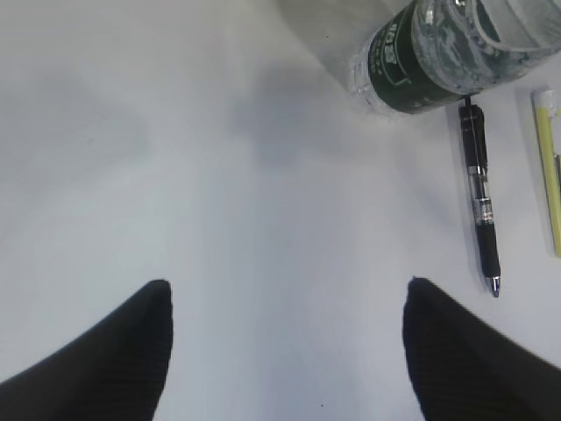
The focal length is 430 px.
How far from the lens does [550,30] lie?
0.522 feet

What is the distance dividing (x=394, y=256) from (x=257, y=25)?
0.181m

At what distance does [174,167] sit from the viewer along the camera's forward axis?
270 millimetres

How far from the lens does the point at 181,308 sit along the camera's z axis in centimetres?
27.1

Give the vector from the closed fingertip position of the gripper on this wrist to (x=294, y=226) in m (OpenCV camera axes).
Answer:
(0.007, -0.012, 0.165)

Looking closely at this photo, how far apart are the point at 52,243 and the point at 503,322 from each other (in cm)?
31.1

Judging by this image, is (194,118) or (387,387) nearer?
(194,118)

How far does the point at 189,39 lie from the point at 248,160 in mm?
84

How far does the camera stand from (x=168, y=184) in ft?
0.884

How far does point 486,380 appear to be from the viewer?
0.076 metres

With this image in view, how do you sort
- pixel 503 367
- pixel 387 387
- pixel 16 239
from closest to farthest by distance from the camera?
pixel 503 367, pixel 16 239, pixel 387 387

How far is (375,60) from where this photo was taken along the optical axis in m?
0.242

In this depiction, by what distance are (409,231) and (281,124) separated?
0.116 meters

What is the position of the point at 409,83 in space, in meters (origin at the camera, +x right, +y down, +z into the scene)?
(0.066, -0.058, 0.222)

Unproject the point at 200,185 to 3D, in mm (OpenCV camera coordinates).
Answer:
(-51, -7, 273)

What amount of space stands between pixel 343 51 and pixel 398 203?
111mm

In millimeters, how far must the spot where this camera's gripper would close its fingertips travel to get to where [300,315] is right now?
173

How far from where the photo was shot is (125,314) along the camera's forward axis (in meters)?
0.096

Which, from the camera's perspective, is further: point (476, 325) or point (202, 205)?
point (202, 205)

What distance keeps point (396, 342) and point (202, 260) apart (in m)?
0.146

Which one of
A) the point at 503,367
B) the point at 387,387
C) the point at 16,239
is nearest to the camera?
the point at 503,367

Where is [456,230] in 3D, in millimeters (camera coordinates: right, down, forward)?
(126, 24, 310)

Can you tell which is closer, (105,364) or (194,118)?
(105,364)

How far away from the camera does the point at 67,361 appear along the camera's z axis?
3.10 inches

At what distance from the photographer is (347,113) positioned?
11.56 inches

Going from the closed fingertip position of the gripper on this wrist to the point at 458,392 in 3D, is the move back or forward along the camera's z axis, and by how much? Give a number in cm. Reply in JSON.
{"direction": "back", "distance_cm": 3.3}

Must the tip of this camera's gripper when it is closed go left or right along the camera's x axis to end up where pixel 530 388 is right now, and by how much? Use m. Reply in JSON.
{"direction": "right", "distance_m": 0.038}
